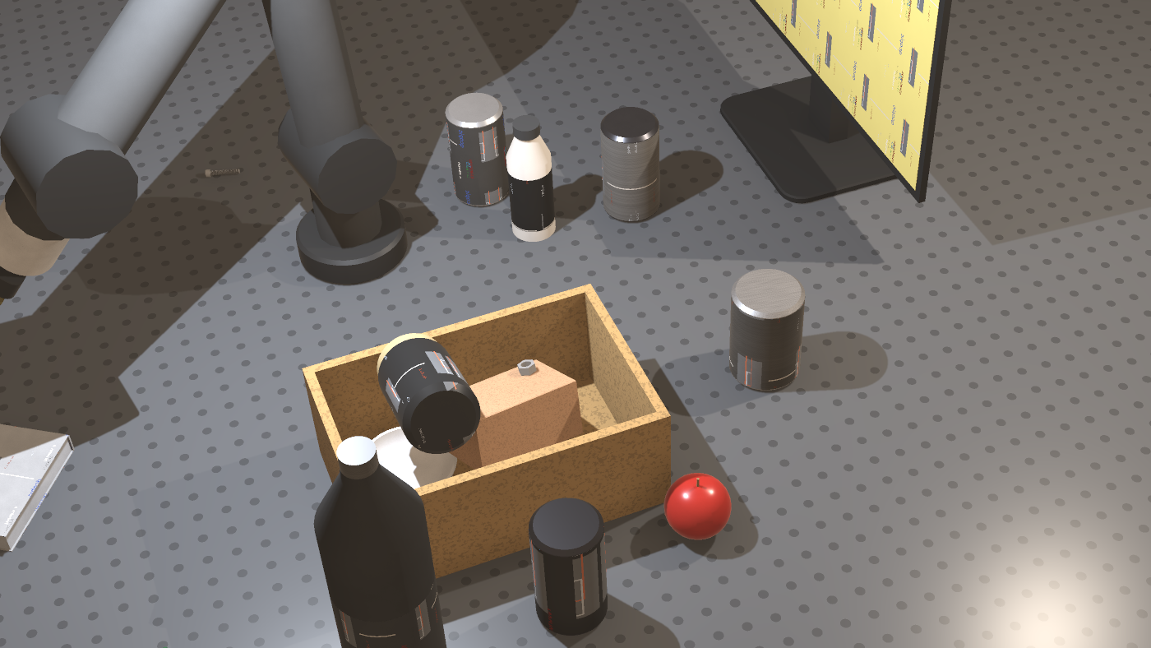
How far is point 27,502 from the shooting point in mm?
1623

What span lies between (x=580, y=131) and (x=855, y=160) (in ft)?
1.114

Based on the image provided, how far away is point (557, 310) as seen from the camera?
65.52 inches

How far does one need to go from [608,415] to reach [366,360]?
10.22 inches

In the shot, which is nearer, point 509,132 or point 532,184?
point 532,184

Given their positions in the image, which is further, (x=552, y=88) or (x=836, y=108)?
(x=552, y=88)

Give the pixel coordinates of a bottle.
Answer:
(530, 182)

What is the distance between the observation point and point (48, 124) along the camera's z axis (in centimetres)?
149.6

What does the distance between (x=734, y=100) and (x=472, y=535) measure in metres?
0.773

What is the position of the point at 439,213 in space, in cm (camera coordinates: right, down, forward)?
(-16.0, -13.0, 195.1)

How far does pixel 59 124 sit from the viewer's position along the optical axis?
1496 mm

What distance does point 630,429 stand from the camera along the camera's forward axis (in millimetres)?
1525

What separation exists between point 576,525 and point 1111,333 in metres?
0.671

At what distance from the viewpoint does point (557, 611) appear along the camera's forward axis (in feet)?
4.851

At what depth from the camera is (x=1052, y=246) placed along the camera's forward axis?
73.38 inches

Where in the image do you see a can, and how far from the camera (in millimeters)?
(630,164), 1861 millimeters

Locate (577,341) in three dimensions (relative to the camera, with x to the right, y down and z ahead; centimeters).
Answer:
(0.2, 1.8, 170.4)

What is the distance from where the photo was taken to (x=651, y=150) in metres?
1.860

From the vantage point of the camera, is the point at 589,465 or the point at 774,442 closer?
the point at 589,465
